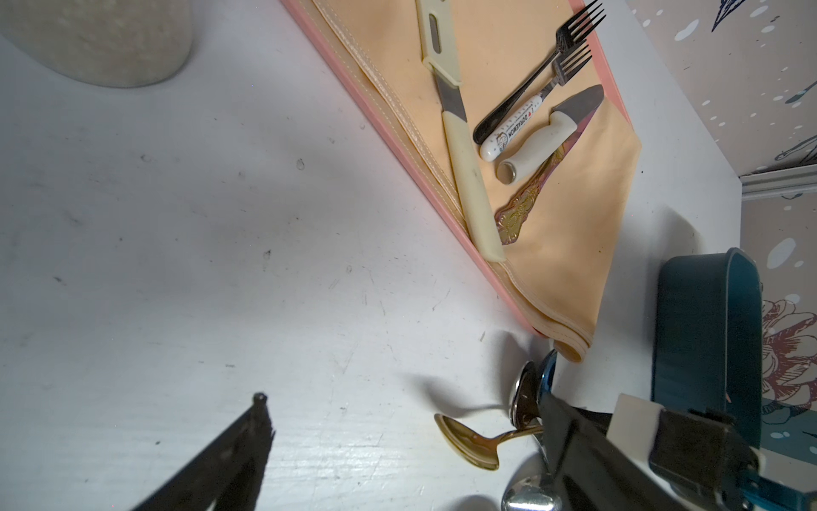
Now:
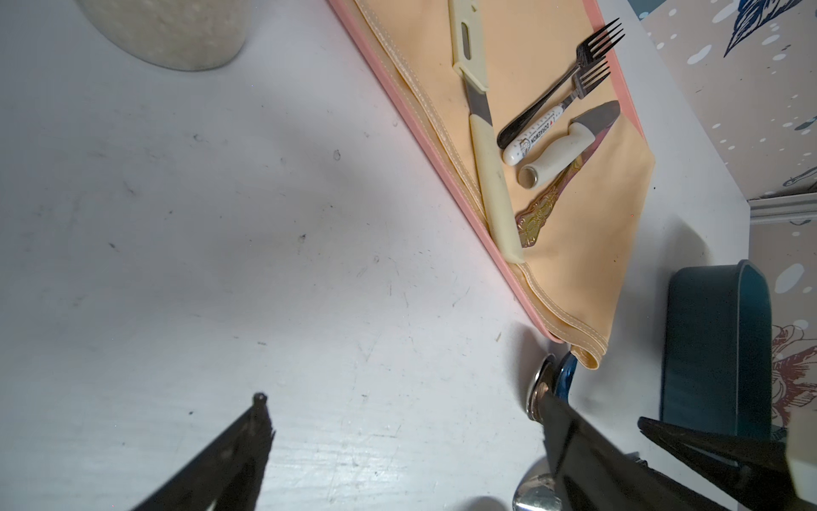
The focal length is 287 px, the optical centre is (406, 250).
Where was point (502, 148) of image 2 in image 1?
[478, 144]
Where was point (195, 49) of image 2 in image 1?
[129, 65]
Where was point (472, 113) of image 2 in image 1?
[445, 109]
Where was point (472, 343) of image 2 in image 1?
[455, 345]
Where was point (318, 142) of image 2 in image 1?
[279, 152]
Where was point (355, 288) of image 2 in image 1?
[327, 300]
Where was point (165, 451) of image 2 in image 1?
[132, 483]
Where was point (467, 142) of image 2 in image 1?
[440, 140]
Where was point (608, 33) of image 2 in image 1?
[588, 15]
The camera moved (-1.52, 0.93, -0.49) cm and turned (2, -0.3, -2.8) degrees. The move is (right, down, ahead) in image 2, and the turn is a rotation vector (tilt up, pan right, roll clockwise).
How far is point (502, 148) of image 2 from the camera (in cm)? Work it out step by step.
In image 1: (478, 144)
Lens distortion: small
Corrected for the turn = (478, 144) rotated by (-2, 0.3, 2.8) degrees = (484, 159)
Disparity in x = 484 − 502 = -18 px
Pixels from centre = 484 − 406 = 78 px
Depth = (focal length × move right − pixels from centre × move ahead) / disparity = (287 × (-1.52) − 78 × (-0.49)) / (-18) = (-436.24 − (-38.22)) / (-18) = -398.02 / (-18) = 22.1 cm
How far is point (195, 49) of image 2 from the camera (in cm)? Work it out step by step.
In image 1: (129, 65)
Lens distortion: small, but non-square pixels can throw off triangulation
Depth by eye ≈ 11.4 cm
